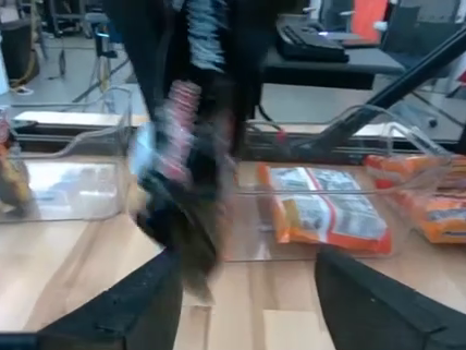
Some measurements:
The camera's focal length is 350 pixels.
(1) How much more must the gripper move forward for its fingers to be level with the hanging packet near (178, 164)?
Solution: 3.3 cm from the fingertips.
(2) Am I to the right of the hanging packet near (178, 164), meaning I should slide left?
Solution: Yep
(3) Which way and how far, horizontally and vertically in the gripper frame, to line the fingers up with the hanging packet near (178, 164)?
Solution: You'd move 2.6 cm left and 2.2 cm up.
